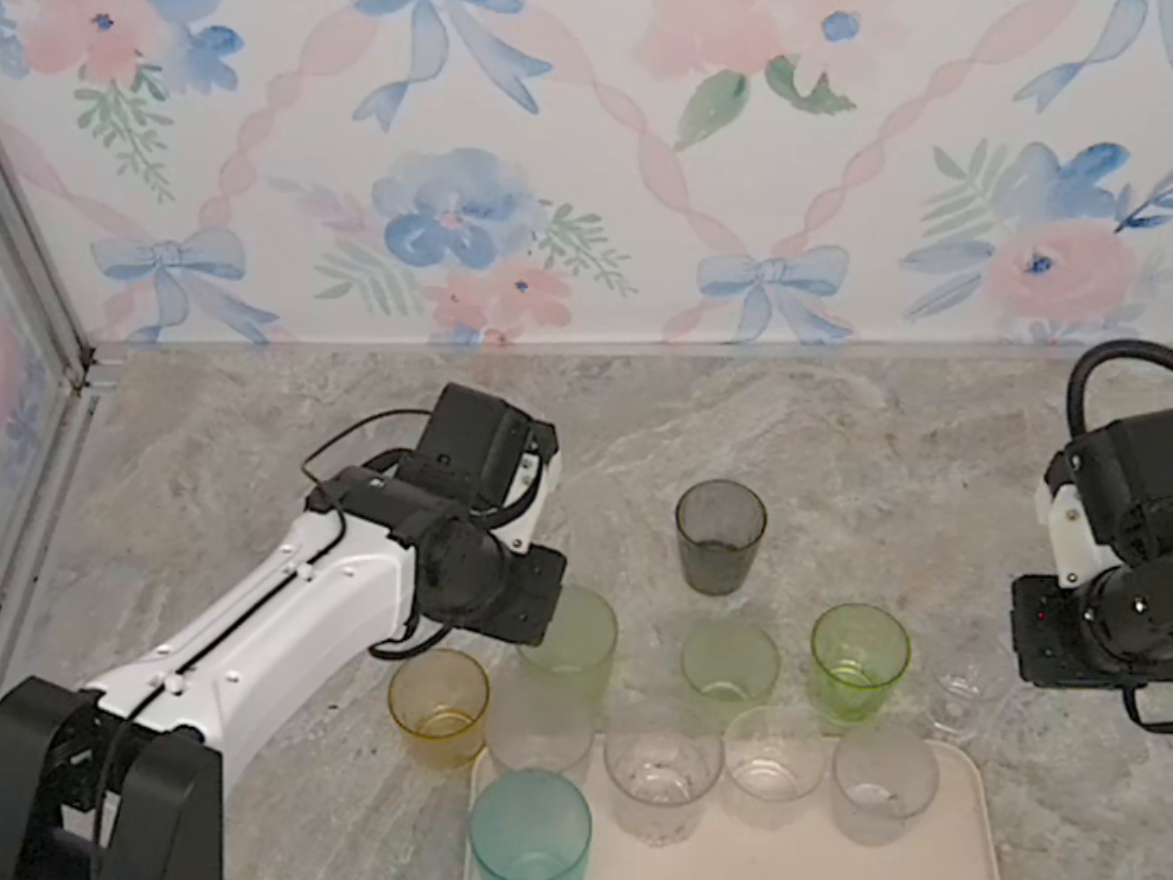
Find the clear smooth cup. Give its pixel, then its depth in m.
(661, 762), 0.955 m
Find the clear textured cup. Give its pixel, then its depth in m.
(774, 757), 0.950 m
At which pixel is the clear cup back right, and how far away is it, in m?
(910, 577), 1.084 m
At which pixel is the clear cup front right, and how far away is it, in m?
(973, 688), 0.999 m
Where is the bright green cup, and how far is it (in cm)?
(858, 654), 101.8 cm
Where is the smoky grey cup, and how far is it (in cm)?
(718, 521), 110.8 cm
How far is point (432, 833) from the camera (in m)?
0.93
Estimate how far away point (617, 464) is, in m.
1.17
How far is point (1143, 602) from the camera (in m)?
0.65
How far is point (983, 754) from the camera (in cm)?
97.3
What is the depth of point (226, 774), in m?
0.48
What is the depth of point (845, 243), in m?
1.20
